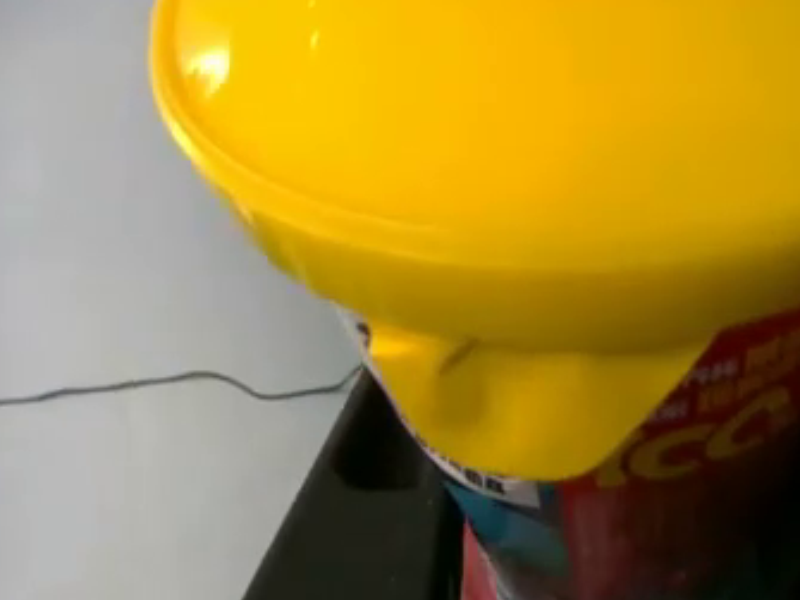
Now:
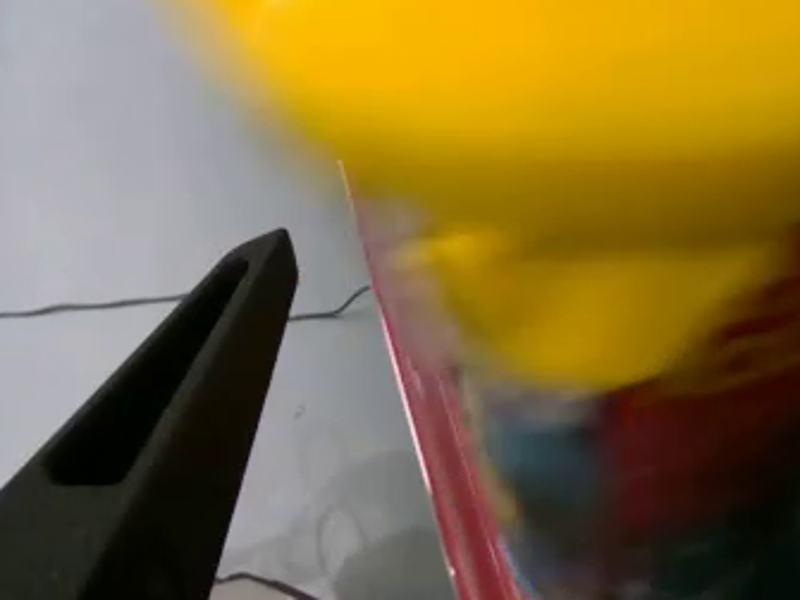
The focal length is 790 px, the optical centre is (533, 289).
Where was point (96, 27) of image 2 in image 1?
[95, 112]
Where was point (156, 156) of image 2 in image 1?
[155, 237]
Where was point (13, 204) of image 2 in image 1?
[13, 290]
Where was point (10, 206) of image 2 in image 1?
[11, 292]
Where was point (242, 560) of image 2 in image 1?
out of view
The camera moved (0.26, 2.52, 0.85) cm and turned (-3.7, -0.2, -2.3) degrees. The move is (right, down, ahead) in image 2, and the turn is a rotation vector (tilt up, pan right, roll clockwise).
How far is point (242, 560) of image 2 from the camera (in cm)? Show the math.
Match in image 1: out of view, so can't triangulate
Estimated depth ≈ 109.4 cm
